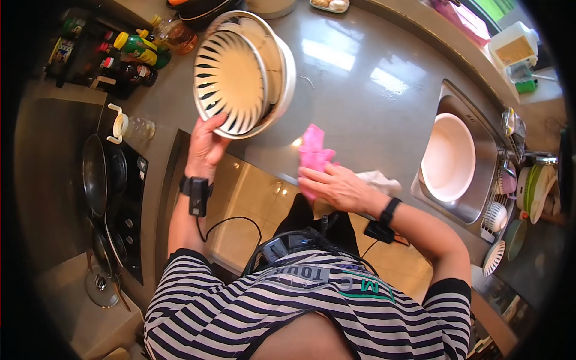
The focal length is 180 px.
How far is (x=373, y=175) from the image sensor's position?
1.317ft

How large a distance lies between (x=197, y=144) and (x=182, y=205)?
0.118 meters

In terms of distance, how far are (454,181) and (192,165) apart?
34.59 inches

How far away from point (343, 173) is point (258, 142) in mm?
218

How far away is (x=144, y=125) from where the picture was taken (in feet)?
1.381

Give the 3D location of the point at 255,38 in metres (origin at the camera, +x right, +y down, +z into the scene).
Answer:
(-0.055, -0.198, 0.214)

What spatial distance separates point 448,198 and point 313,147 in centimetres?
54.7

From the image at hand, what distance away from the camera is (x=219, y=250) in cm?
136.0

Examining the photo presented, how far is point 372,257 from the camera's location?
128.1cm

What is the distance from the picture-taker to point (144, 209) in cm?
51.4

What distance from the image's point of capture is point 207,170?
321 millimetres

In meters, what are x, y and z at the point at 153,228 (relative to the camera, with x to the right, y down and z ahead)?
(-0.517, 0.207, 0.516)

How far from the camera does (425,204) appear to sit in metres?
0.429

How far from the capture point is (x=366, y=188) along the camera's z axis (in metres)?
0.363

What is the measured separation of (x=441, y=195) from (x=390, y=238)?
362 mm

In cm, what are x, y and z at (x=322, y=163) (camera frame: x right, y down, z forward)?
(6.6, -2.1, 40.3)

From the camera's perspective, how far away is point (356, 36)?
57.5 cm
